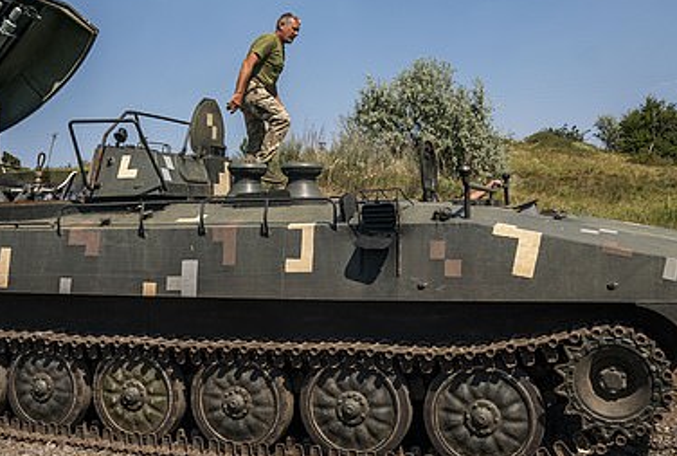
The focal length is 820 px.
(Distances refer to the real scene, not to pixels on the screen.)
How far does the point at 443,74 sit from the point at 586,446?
26524 mm

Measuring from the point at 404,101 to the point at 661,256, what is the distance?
83.7ft

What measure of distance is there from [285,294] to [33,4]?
19.0 feet

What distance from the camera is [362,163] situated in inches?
741

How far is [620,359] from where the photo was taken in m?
6.87

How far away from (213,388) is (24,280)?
2275 millimetres

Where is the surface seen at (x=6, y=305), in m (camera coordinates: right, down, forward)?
(-3.55, 0.83, 8.52)

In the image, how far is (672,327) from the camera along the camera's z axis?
6.97m

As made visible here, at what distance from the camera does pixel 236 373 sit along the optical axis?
7700mm

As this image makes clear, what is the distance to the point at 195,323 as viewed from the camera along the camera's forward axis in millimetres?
7879

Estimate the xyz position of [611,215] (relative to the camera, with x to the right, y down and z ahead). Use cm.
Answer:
(537, -27, 1668)

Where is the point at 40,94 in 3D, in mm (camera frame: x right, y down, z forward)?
(-4386, -1957, 11614)

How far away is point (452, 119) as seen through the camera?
3046cm

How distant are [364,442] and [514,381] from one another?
56.2 inches

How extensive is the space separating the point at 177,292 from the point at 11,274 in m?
1.93

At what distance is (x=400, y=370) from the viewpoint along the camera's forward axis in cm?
735

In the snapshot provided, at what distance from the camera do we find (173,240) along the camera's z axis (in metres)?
7.66

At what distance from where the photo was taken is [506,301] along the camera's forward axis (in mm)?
6894
